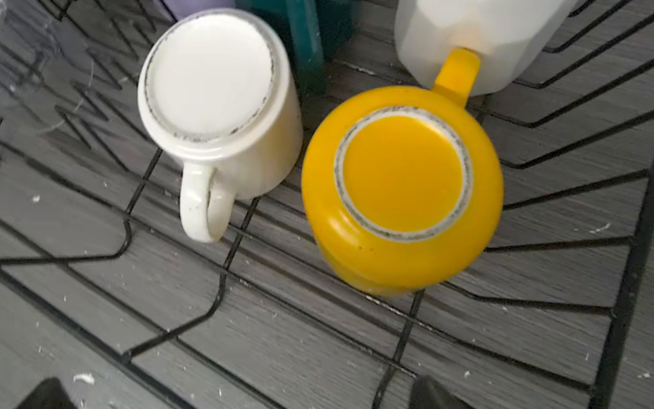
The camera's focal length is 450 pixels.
distance from camera to pixel (219,259)? [cm]
about 30.4 cm
Need to know the nearer one: pixel (493,60) or pixel (249,252).
pixel (493,60)
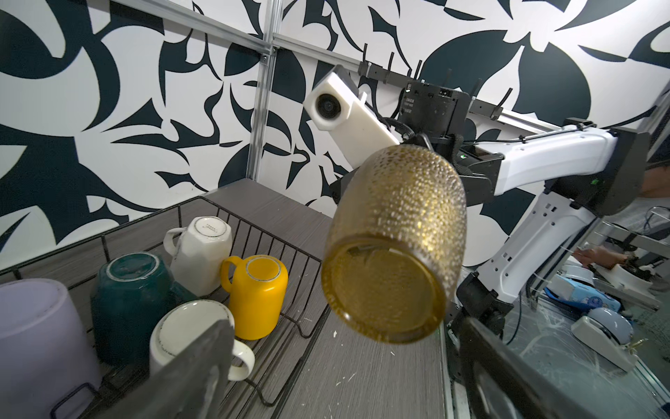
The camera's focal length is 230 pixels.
distance from camera to pixel (302,203)? [cm]
about 90.8 cm
Need to know the nearer one: pixel (180,290) or pixel (470,276).
pixel (180,290)
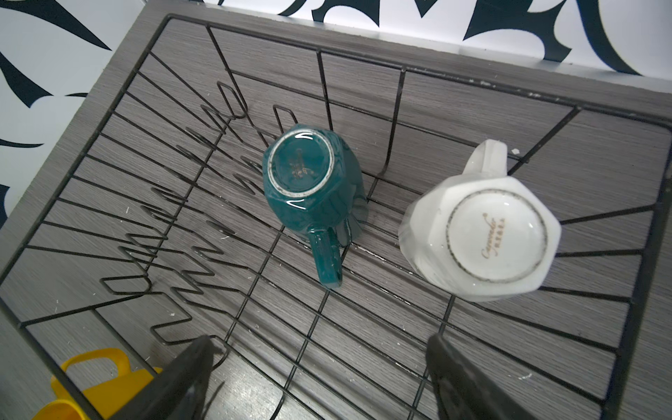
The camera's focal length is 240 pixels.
distance from camera to pixel (516,238)? [cm]
about 12.2 cm
Need to know the nearer one: pixel (488,171) or pixel (226,231).
pixel (488,171)
